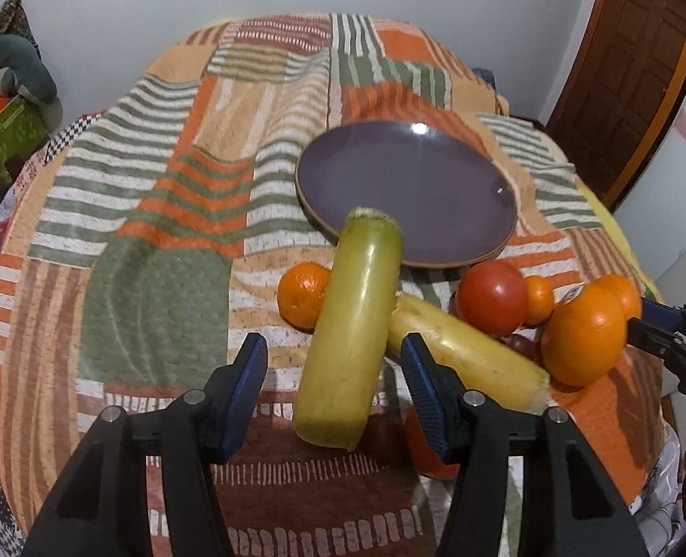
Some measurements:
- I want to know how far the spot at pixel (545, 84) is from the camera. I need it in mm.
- Roughly 1400 mm.
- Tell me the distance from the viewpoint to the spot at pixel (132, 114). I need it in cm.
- About 24.6 cm from the camera.
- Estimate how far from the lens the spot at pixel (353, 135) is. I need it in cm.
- Depth: 27.2 cm.
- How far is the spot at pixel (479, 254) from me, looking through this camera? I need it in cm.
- Maybe 19.7 cm.
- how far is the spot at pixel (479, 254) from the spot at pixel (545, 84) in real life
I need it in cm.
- Straight line: 223.4 cm.
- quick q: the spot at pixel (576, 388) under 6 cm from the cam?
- no
